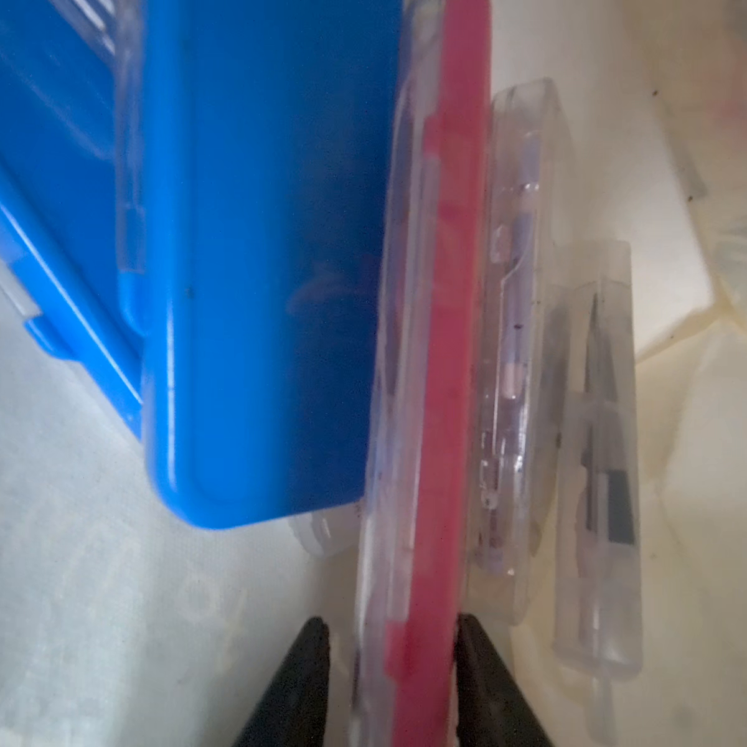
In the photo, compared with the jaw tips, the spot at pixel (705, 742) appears lower.
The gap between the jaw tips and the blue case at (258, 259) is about 3 inches.
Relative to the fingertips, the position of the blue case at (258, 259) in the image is higher.
